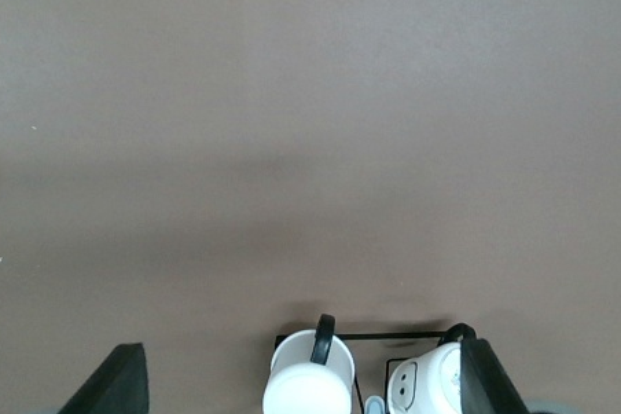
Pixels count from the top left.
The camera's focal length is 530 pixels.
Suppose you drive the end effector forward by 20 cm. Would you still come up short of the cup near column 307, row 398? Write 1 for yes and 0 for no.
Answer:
1
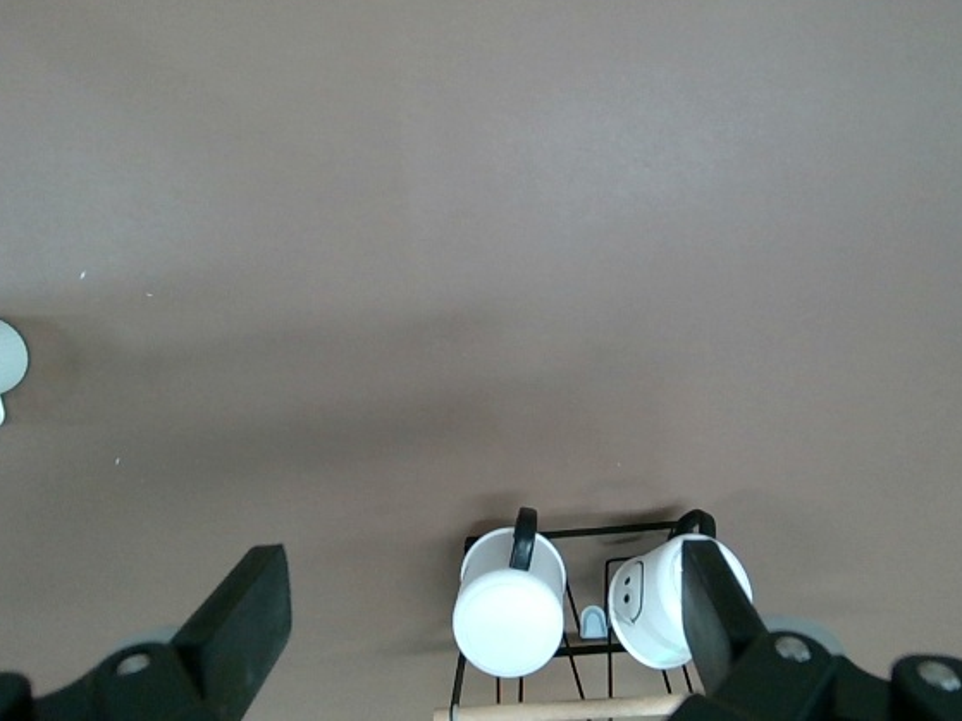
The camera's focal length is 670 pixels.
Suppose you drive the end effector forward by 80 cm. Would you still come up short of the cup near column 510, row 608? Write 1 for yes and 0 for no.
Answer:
0
